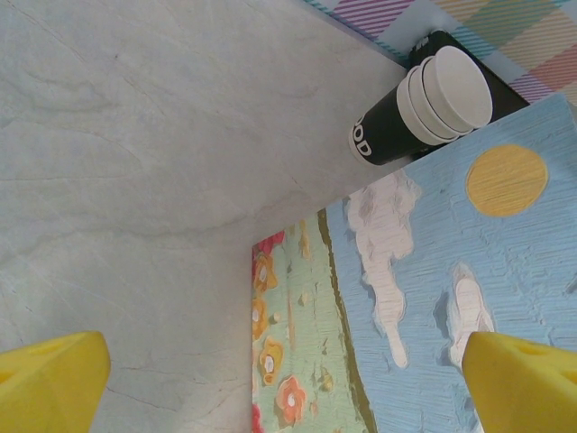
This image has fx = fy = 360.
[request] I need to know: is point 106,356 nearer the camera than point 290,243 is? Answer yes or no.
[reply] yes
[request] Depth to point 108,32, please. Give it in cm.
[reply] approximately 33.0 centimetres
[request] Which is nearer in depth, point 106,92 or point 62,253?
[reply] point 62,253
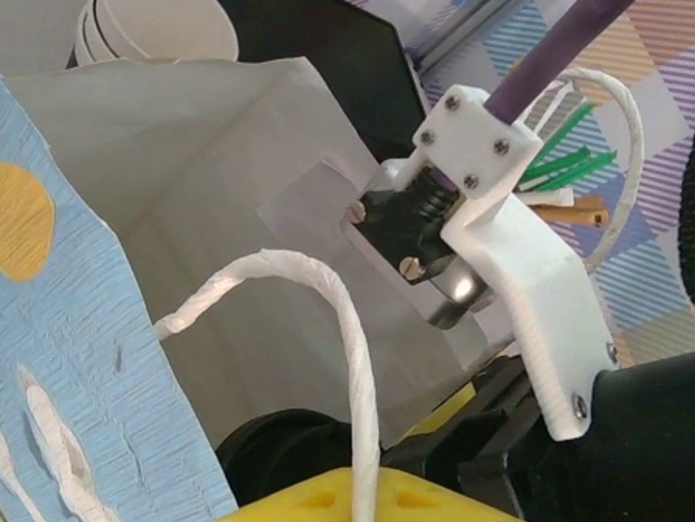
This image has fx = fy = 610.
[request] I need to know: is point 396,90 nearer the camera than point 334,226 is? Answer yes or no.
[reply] no
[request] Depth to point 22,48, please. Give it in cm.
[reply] approximately 46.2 centimetres
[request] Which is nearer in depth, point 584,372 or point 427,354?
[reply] point 584,372
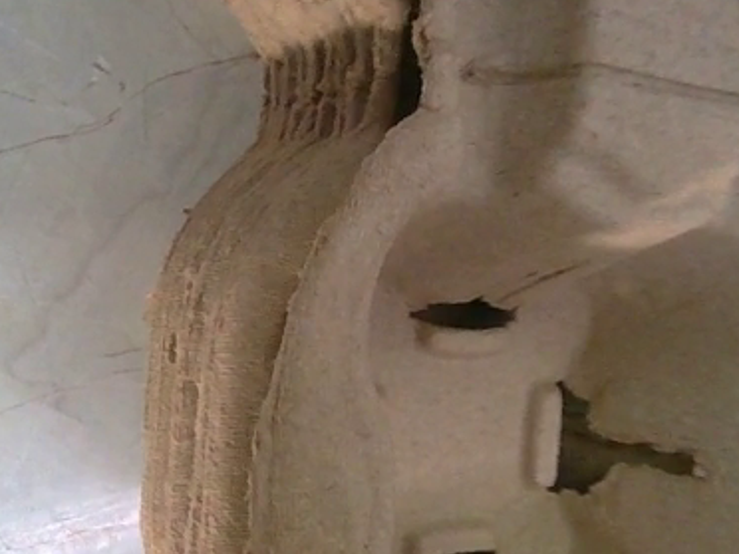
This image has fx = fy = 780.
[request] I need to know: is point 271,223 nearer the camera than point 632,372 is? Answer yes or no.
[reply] yes
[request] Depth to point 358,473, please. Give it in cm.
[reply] approximately 8.9 centimetres
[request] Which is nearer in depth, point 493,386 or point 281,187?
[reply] point 281,187
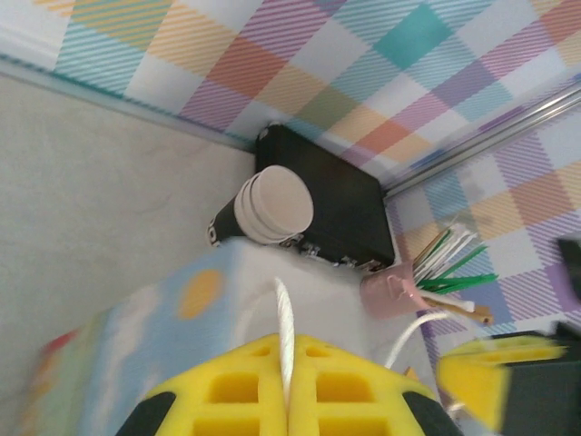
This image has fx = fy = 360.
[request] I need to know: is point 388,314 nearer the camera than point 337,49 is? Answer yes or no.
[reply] no
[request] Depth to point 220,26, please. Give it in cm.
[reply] approximately 44.9 centimetres
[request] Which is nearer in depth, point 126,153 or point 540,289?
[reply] point 126,153
